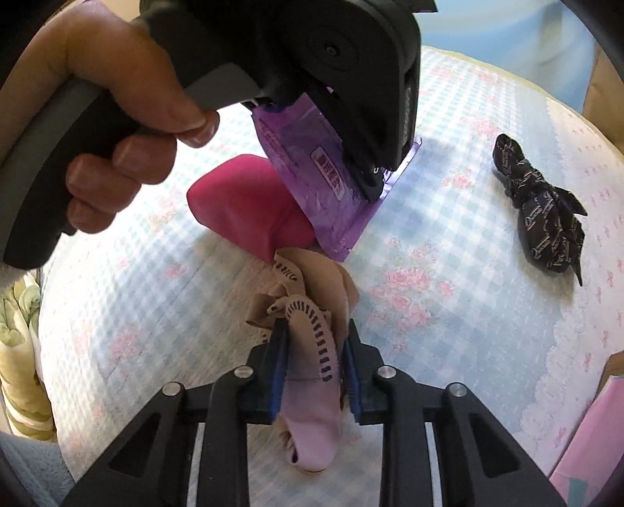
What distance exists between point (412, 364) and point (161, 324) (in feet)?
0.601

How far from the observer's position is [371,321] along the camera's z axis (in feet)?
0.435

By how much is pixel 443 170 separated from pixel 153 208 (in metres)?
0.307

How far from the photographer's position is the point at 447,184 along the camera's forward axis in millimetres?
160

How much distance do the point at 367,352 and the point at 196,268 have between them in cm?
14.8

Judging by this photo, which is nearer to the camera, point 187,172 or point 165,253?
point 165,253

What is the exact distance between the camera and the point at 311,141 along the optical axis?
0.110 m

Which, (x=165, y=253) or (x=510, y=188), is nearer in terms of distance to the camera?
(x=510, y=188)

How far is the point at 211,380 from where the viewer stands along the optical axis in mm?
136

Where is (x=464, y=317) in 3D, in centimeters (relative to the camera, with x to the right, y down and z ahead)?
(9.1, 3.1, 11.9)

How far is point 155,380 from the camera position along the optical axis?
14.2 cm

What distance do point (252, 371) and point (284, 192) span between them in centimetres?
10.0

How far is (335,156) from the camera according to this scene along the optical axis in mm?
122

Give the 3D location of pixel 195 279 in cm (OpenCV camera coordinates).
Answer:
(-9.1, 1.1, 17.3)

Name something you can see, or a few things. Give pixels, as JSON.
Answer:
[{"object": "packet", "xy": [312, 183]}, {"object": "pale green quilt", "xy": [20, 351]}]

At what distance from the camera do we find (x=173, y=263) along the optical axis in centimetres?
18.7

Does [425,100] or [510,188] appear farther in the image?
[425,100]

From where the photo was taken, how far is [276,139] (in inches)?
3.91
